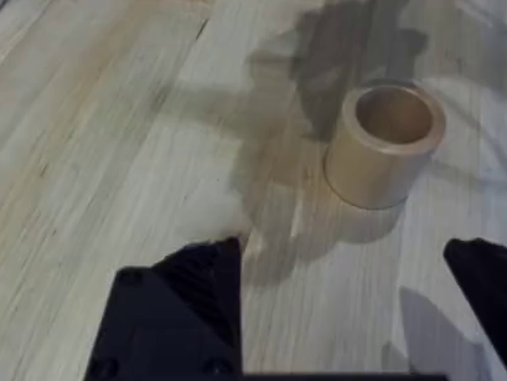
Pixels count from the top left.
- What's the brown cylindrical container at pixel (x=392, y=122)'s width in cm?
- around 5.3 cm
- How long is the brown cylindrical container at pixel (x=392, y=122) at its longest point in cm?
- around 8.0 cm
